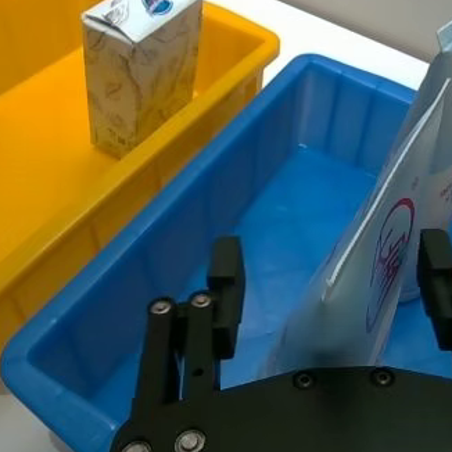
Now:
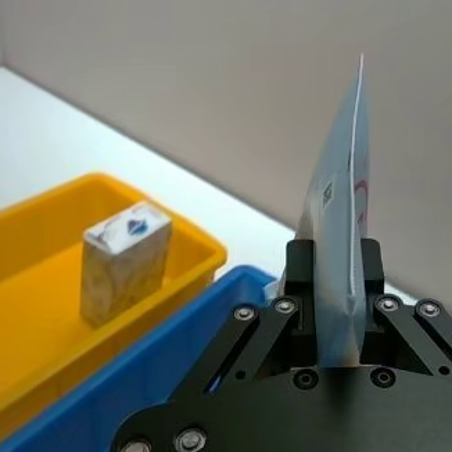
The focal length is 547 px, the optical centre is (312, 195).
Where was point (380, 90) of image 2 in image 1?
out of view
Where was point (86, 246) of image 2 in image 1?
[90, 34]
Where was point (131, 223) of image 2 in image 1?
[147, 0]
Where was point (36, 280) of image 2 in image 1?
[21, 106]
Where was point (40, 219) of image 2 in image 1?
[8, 20]
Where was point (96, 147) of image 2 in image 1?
out of view
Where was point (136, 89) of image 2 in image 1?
out of view
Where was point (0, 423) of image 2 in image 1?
[24, 288]
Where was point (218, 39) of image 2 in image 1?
out of view
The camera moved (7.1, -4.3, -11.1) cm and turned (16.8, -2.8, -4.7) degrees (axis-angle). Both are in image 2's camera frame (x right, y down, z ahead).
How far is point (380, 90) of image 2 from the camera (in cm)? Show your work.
In image 1: out of view, so can't triangulate
Depth ≈ 47.9 cm
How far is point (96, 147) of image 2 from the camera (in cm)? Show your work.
In image 1: out of view, so can't triangulate
Depth ≈ 68.2 cm
